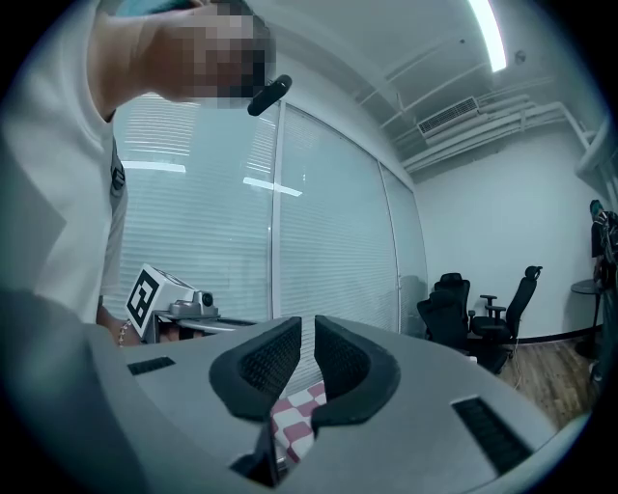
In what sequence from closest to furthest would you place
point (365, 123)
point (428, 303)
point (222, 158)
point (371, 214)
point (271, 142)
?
point (222, 158) → point (271, 142) → point (371, 214) → point (428, 303) → point (365, 123)

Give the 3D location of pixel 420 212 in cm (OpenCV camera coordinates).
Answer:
(187.8, -53.2, 210.6)

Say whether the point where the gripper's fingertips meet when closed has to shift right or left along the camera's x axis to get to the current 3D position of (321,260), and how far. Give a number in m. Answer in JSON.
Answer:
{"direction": "right", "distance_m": 0.066}

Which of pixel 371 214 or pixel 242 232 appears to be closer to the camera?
pixel 242 232

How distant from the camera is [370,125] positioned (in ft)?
5.25

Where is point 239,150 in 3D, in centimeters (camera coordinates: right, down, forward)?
(-33.3, -44.6, 59.3)

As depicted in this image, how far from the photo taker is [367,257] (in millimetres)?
971

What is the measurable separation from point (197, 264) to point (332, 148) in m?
1.13

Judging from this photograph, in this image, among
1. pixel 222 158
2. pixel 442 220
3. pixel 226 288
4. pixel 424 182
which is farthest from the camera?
pixel 424 182

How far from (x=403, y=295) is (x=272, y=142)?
161.7cm

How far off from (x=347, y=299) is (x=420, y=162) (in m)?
2.46

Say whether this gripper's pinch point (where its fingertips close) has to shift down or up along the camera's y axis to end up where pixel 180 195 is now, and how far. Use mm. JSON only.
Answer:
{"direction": "up", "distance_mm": 239}

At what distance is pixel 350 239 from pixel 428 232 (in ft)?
6.55

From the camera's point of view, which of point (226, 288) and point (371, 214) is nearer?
point (226, 288)

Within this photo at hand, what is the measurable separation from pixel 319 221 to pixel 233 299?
0.55m

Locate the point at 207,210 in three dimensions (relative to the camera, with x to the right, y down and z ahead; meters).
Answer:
(-0.393, -0.128, 0.488)

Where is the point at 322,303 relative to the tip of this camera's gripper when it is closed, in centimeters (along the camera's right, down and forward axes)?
(6.9, 24.3, 59.1)

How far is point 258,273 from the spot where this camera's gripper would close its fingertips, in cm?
50.0

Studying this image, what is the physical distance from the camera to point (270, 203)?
2.099ft

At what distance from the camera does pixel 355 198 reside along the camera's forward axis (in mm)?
1020

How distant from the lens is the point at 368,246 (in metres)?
1.00

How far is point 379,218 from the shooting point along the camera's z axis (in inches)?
46.15

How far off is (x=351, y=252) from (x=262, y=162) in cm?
70.6

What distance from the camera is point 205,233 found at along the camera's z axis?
47.4 centimetres

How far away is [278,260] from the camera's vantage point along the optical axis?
61.0 cm

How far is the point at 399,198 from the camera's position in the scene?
1.59 meters

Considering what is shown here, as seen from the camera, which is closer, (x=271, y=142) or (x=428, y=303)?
(x=271, y=142)
